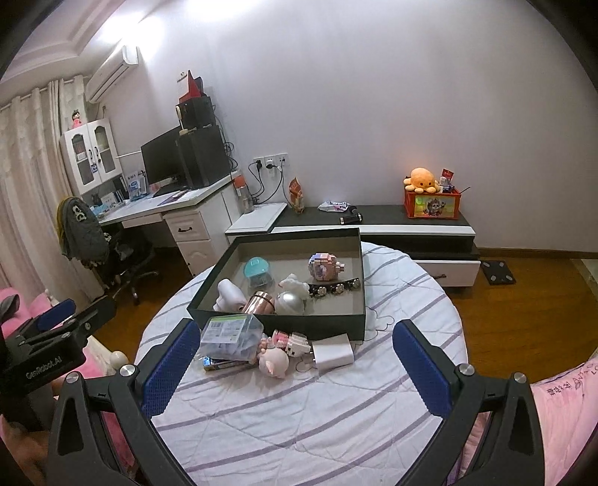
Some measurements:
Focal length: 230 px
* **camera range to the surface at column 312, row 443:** 8 inches
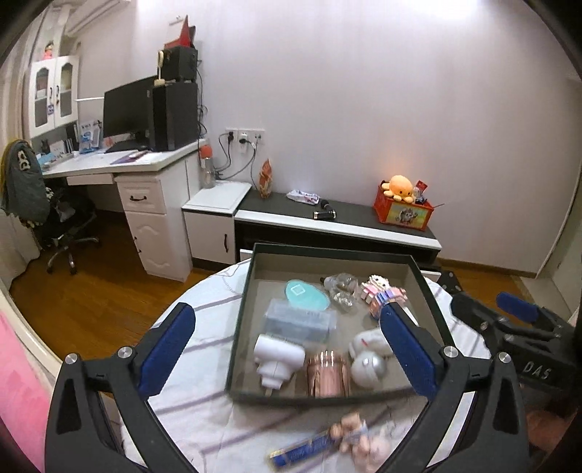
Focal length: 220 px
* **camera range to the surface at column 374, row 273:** 15 inches
